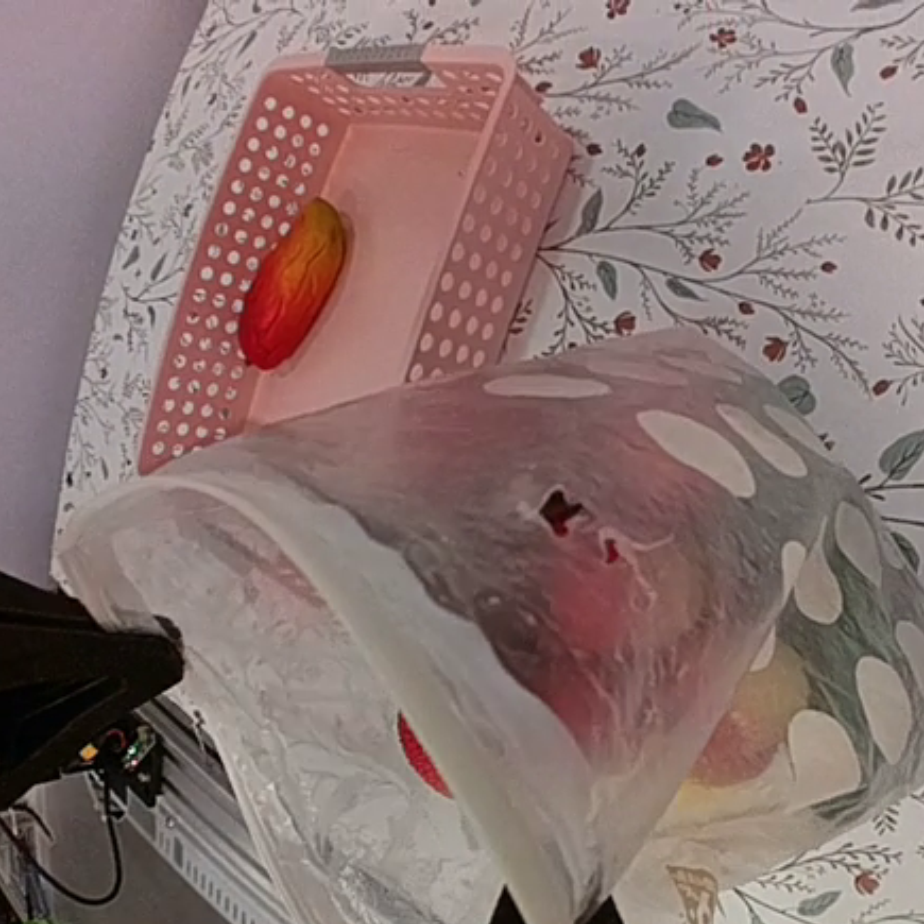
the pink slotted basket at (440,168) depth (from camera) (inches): 16.1
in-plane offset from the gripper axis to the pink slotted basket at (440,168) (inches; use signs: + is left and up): (2.5, 3.9)
